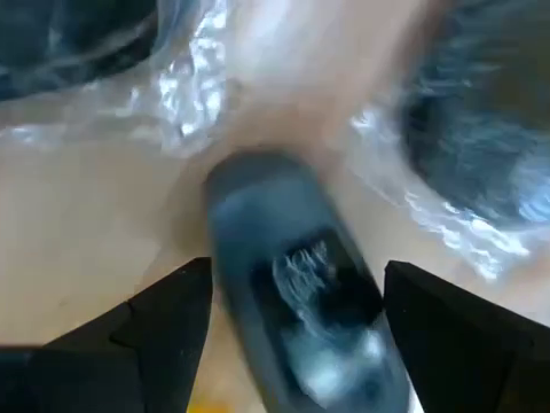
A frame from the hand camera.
The picture puts the small dark grey bottle located at [290, 299] at a depth of 0.093 m.
In this image, the depth of pixel [312, 56] is roughly 0.097 m.
The small dark grey bottle located at [290, 299] and pixel [241, 192] are 0.030 m apart.
